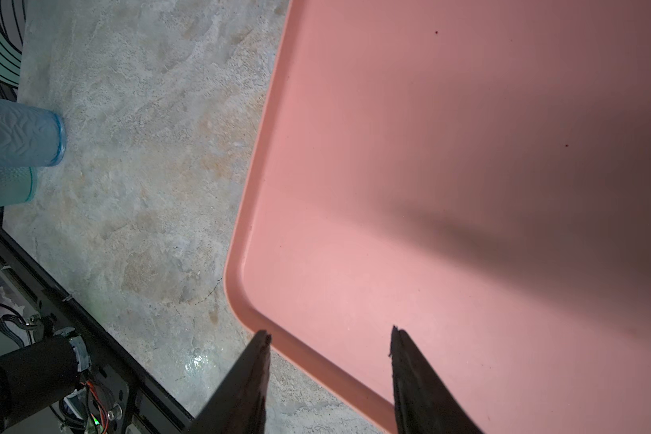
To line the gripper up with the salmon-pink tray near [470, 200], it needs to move 8.0 cm to the right.
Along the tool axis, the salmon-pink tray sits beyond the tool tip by 6.8 cm.
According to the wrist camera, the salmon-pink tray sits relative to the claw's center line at 1.7 cm up.
